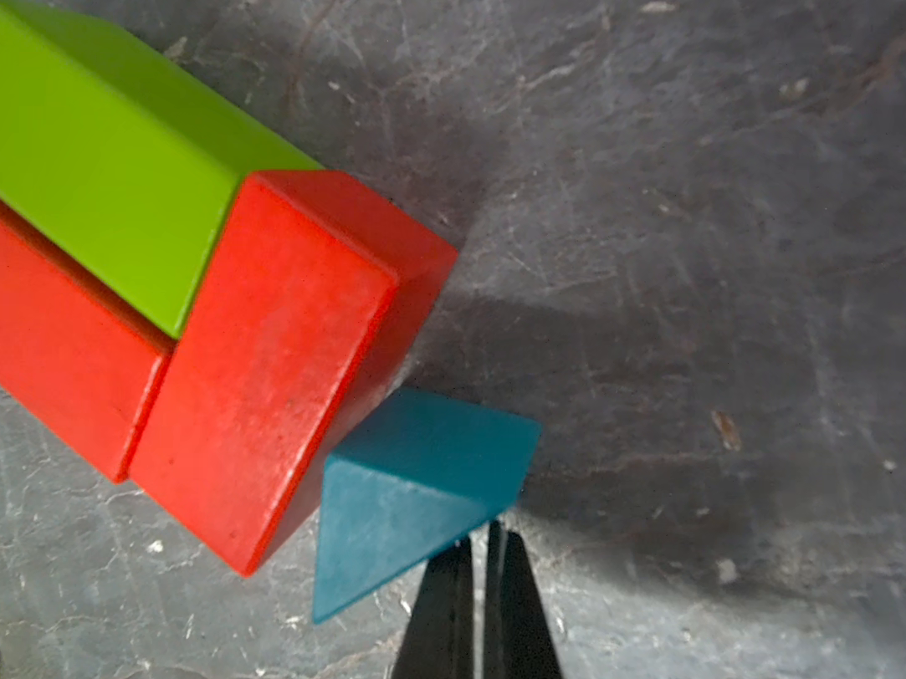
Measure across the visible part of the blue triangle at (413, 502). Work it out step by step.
Real span ≈ 2.4 cm
Endpoints: (364, 422), (443, 550)
Span in pixels = √((443 − 364)² + (550 − 422)²) = 150 px
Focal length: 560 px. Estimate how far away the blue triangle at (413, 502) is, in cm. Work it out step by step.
Depth = focal length × real span ÷ span in pixels = 560 × 2.4 ÷ 150 = 9.0 cm
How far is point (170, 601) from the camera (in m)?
0.146
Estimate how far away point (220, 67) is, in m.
0.119
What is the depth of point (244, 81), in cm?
11.8
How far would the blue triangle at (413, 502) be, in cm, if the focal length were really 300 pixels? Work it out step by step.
Depth = focal length × real span ÷ span in pixels = 300 × 2.4 ÷ 150 = 4.8 cm
